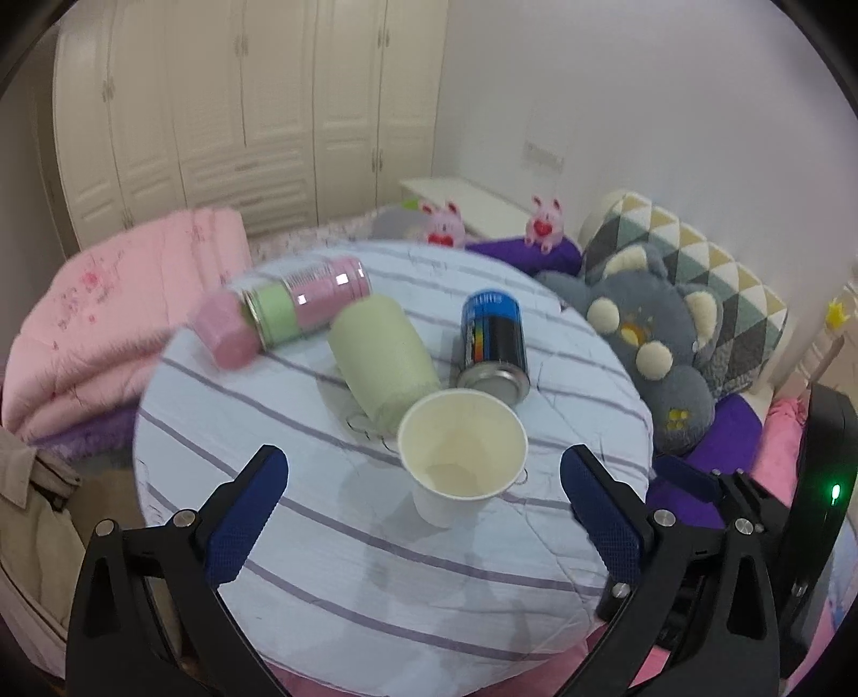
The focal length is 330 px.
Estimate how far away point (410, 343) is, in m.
0.270
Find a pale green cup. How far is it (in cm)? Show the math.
Pixel: (384, 364)
Edge pixels: (347, 385), (423, 341)
Apparent size = √((423 - 347)² + (385 - 341)²) = 88 px
True size ≈ 7.2 cm
Depth = focal length × true size / apparent size = 330 × 7.2 / 88 = 27.0 cm
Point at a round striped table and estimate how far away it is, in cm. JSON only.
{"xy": [268, 428], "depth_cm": 26.0}
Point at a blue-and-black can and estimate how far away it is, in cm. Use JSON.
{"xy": [493, 343], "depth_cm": 27.4}
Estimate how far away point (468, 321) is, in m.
0.312
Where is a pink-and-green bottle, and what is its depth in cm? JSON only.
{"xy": [283, 311], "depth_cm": 30.2}
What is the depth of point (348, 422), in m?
0.274
